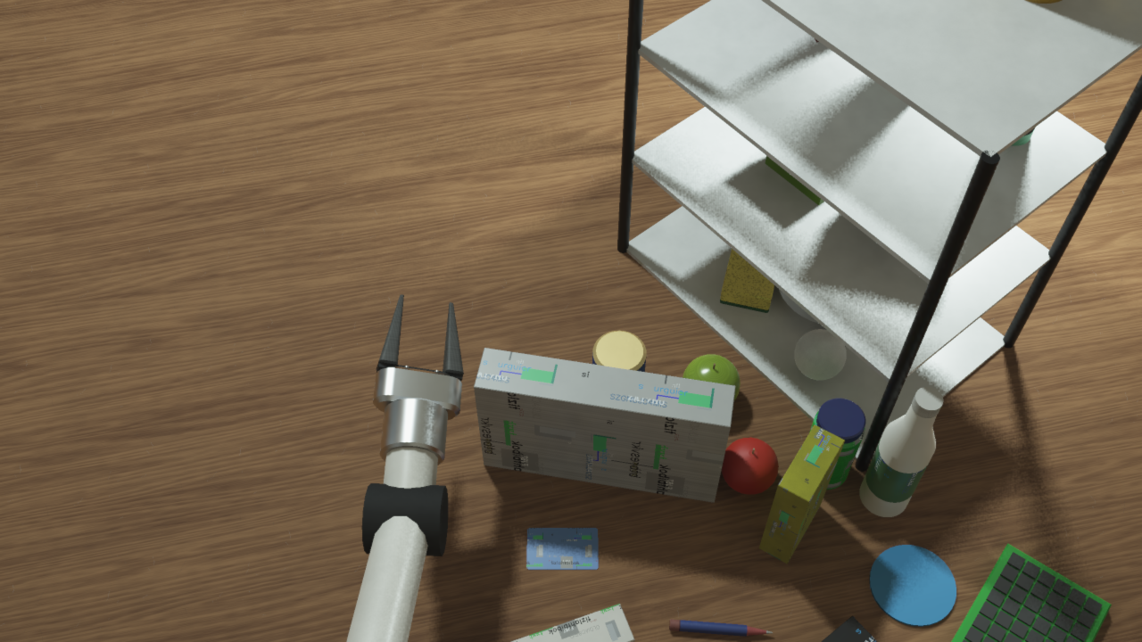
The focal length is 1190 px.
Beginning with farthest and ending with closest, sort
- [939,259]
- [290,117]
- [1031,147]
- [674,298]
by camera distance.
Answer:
1. [290,117]
2. [674,298]
3. [1031,147]
4. [939,259]

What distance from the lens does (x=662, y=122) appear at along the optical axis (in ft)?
6.059

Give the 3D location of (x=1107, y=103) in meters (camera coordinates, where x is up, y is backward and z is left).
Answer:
(0.342, -1.869, -0.844)

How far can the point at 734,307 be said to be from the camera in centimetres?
163.5

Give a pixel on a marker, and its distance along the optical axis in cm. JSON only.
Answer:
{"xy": [715, 628], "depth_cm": 136.6}

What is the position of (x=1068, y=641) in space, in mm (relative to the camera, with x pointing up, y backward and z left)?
(-365, -1352, -566)

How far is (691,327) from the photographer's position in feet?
5.327

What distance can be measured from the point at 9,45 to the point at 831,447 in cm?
148.6

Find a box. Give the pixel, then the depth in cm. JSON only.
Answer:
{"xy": [800, 493], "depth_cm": 129.5}

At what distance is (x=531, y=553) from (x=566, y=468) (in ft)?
0.368

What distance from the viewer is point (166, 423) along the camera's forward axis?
153.8cm

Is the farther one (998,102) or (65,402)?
(65,402)

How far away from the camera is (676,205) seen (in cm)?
175.0

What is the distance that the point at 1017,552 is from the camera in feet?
4.653

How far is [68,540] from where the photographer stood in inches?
56.84

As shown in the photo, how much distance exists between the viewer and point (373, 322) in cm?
163.0

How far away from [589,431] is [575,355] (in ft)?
0.758

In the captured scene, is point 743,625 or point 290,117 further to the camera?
point 290,117

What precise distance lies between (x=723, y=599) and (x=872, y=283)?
415mm
